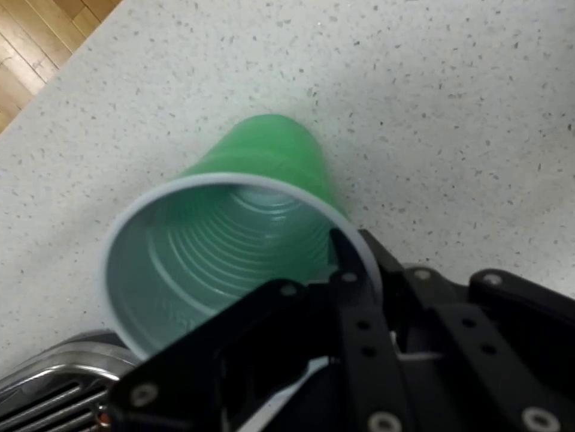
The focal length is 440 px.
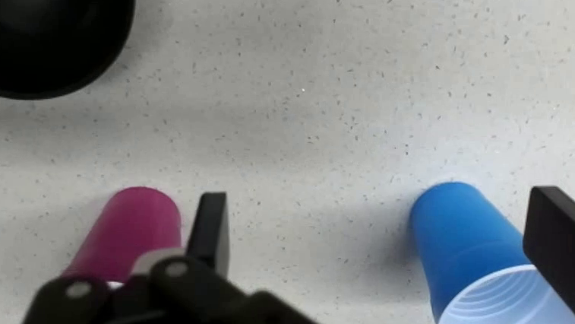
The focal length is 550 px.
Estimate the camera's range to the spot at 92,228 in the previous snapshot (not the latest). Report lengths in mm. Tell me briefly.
Somewhere near 282 millimetres.
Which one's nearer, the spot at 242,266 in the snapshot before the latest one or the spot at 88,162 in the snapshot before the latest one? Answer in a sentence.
The spot at 242,266 in the snapshot before the latest one is nearer.
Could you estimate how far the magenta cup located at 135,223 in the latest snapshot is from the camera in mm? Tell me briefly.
356 millimetres.
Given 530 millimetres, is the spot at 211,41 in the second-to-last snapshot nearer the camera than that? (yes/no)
yes
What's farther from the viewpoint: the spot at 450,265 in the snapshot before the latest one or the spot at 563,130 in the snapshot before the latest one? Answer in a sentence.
My answer is the spot at 450,265 in the snapshot before the latest one.
